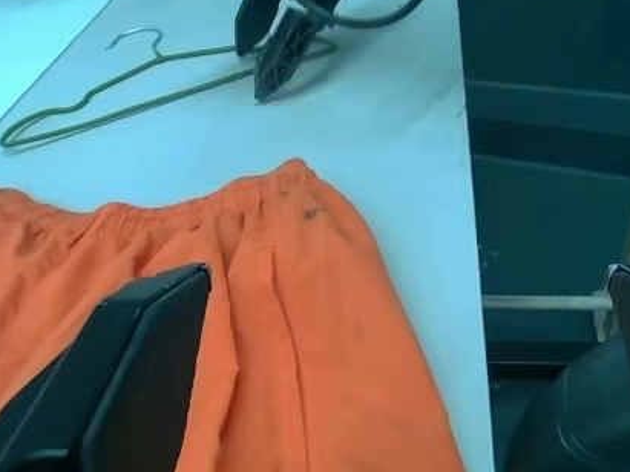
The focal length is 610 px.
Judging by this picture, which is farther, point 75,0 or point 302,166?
point 75,0

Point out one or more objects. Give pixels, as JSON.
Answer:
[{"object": "hanger", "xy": [123, 111]}]

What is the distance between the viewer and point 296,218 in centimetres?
30.0

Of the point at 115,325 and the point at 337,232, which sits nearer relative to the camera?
the point at 115,325

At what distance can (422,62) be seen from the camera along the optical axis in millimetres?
471

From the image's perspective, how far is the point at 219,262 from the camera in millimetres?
293

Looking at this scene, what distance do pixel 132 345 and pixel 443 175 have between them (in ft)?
1.017

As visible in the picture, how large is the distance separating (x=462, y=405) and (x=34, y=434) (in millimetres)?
210

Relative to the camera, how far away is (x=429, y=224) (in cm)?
33.5

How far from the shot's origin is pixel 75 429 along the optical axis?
0.206 feet

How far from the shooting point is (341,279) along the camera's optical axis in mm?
275

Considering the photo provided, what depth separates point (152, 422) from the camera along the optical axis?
0.077 m

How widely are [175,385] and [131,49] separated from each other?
1.799 feet

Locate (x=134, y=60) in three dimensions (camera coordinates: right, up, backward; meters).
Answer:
(-0.160, 0.156, -0.556)

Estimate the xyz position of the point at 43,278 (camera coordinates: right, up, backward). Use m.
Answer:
(-0.140, -0.022, -0.321)

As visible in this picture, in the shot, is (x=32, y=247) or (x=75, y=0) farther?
(x=75, y=0)

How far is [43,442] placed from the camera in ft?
0.203

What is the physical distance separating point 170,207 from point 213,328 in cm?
11.4
